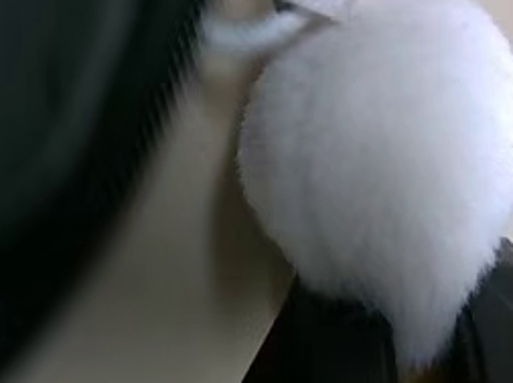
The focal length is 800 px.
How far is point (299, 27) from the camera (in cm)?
8.4
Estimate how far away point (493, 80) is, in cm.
7.7
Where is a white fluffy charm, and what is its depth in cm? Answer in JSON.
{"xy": [380, 142], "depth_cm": 7.0}
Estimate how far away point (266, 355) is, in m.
0.071
